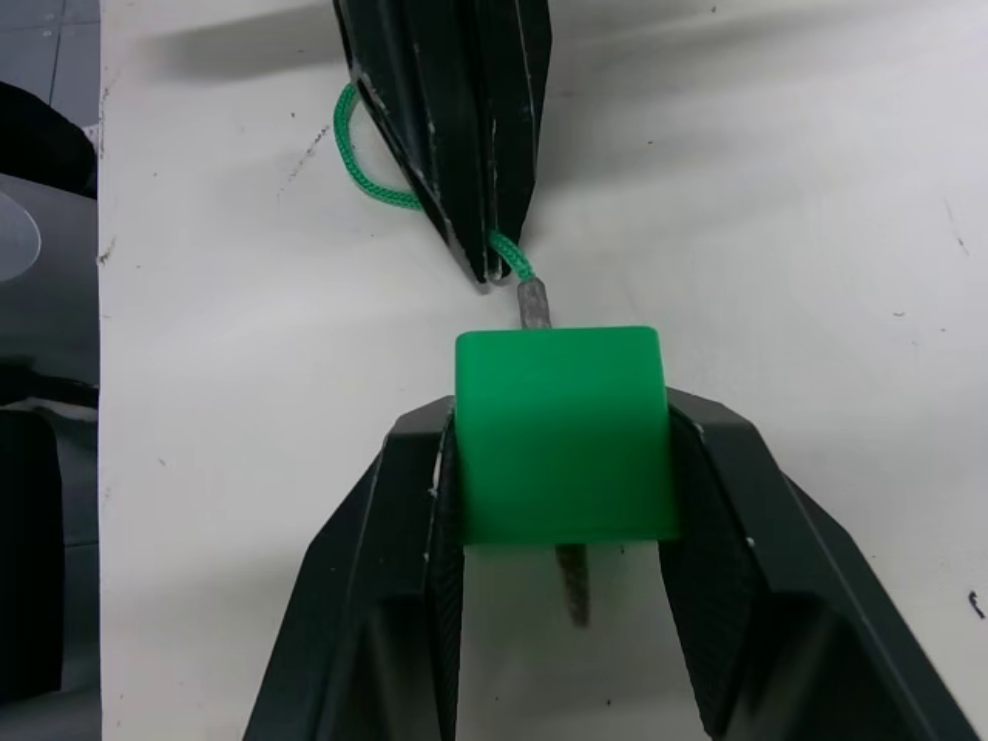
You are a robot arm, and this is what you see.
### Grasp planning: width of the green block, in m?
Approx. 0.027 metres.

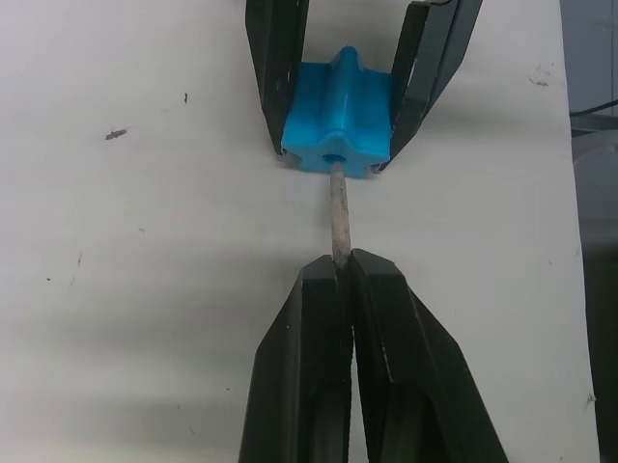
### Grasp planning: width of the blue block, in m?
Approx. 0.029 metres.

